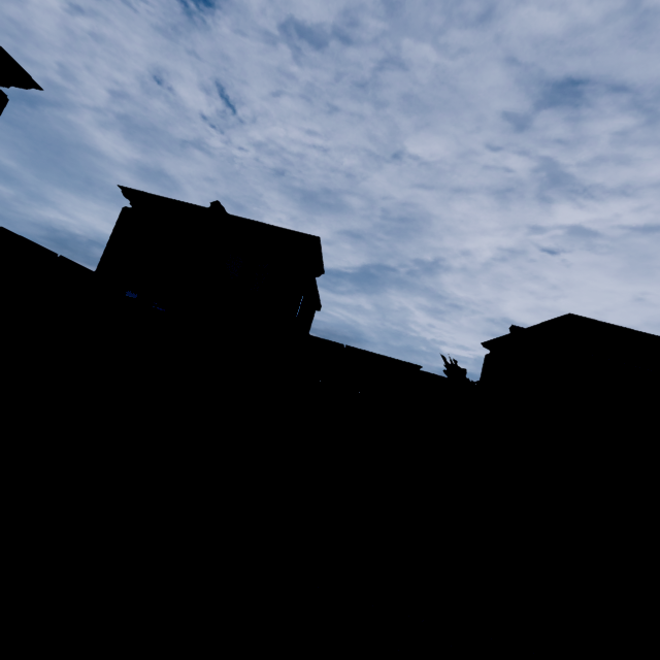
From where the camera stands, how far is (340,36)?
77.4m

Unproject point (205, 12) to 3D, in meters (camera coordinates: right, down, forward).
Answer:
(-27.96, -71.35, 74.25)

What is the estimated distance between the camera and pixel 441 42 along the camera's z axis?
7600 centimetres

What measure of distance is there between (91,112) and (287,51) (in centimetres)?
4773

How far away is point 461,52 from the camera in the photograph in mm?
75812

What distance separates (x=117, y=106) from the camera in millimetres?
77188

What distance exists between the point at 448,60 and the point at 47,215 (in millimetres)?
100226

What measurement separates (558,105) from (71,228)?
117 m

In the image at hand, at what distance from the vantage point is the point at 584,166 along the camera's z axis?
248 feet

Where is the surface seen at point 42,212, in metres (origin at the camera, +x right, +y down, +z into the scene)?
(-66.80, -27.22, 76.75)

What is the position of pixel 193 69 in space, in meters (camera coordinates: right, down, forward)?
(-32.22, -61.40, 77.81)

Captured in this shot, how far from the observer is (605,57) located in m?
69.2

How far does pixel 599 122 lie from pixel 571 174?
1100cm

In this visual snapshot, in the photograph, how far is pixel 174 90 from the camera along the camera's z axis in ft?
258

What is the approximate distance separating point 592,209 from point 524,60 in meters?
36.9

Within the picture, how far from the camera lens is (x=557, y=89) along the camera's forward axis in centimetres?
7362

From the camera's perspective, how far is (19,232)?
75500 mm

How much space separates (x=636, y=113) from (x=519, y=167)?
74.7 ft
